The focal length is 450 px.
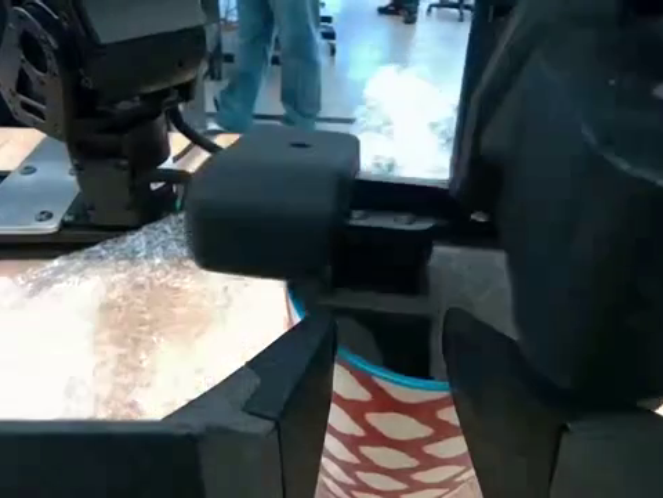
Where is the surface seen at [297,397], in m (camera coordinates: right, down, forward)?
(-0.005, 0.022, 0.067)

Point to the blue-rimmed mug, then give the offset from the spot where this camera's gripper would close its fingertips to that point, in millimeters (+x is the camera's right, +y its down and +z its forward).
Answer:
(383,414), offset (-2, 23, 8)

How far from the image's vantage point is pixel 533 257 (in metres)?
0.072

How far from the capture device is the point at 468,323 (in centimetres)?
9.5

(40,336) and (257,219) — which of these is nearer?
(257,219)

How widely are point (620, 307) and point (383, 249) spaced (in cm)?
6.8

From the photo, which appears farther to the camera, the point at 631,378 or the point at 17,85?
the point at 17,85

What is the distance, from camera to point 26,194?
1.003 feet

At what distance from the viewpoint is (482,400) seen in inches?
3.20

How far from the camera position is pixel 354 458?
13.3 centimetres

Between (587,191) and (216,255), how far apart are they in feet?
0.277

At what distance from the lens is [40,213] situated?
0.291 metres

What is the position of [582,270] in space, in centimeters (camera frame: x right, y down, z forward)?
(3.5, 0.3, 6.1)

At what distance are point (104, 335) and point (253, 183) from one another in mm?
173

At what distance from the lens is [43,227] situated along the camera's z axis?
0.924 feet

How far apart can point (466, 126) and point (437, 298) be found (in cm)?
4.5

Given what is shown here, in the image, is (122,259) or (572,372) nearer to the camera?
(572,372)

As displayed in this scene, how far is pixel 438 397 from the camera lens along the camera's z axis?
10.9cm
